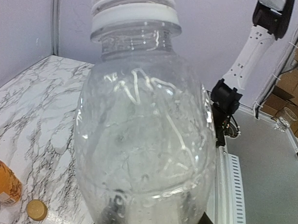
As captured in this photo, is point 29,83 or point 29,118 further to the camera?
point 29,83

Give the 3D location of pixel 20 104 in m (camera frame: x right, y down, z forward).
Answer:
(-0.393, -0.026, 0.394)

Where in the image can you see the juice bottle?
(3,181)

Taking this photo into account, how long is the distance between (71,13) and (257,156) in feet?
3.054

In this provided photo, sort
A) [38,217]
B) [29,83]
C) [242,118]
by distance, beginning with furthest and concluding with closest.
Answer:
[242,118]
[29,83]
[38,217]

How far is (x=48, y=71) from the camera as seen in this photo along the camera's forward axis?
0.555m

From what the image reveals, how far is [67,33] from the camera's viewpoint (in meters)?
0.657

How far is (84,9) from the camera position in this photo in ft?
1.891

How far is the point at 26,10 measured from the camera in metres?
0.431

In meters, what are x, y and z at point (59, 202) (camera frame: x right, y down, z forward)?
(-0.167, 0.165, 0.239)

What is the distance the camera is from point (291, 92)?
154.7 centimetres

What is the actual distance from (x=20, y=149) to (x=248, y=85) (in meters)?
0.825

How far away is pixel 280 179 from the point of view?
0.381 metres

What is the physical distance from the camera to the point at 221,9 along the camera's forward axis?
0.475 m

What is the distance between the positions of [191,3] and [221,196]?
2.006 ft

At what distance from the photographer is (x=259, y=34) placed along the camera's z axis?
31.5 centimetres

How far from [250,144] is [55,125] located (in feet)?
1.964

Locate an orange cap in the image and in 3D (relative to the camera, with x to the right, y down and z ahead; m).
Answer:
(36, 209), at (-0.200, 0.170, 0.207)

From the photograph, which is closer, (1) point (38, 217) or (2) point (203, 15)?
(1) point (38, 217)
